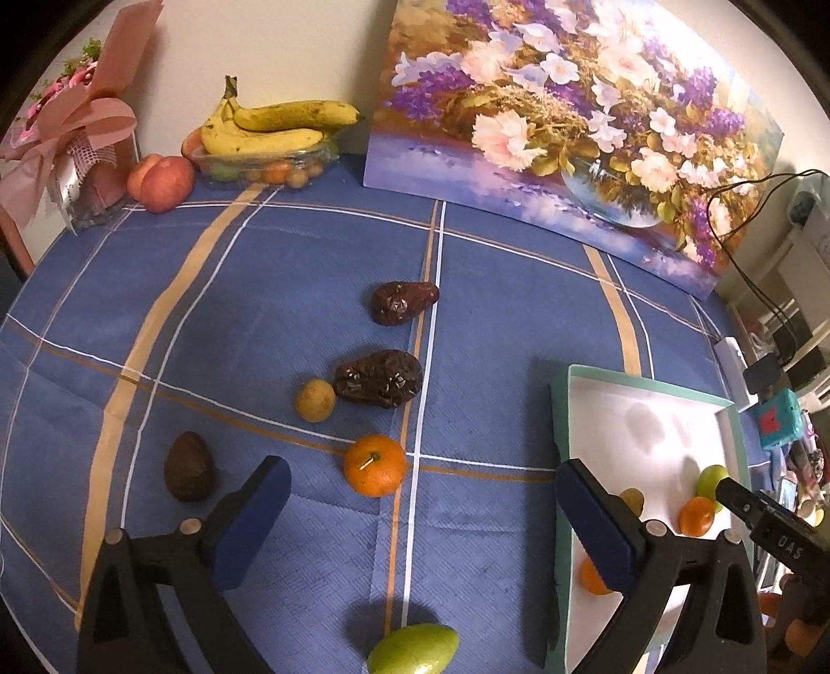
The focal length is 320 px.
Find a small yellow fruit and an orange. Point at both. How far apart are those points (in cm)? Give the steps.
Small yellow fruit: pixel (315, 398), depth ≈ 18.3 cm
Orange: pixel (376, 459), depth ≈ 16.6 cm
Gap in the image plane ≈ 5.0 cm
Depth gap = 18.3 - 16.6 = 1.7 cm
Distance = √(gap in the image plane² + depth gap²) = √(5.0² + 1.7²) = 5.3 cm
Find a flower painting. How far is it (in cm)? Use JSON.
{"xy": [595, 122], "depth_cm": 24.5}
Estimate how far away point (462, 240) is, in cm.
30.9
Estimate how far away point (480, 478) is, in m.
0.197
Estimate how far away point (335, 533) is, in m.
0.164
